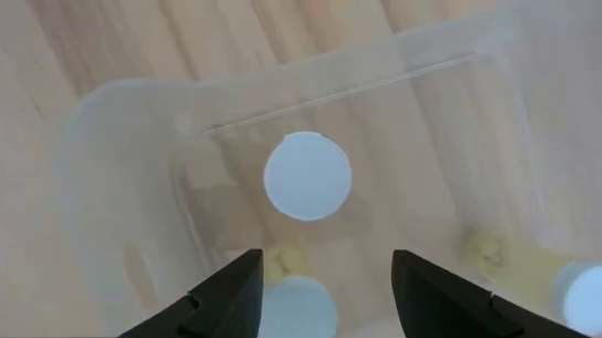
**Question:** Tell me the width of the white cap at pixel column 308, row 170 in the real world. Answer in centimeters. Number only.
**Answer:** 2.6

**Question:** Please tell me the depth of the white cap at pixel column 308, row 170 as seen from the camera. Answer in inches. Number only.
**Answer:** 4.3

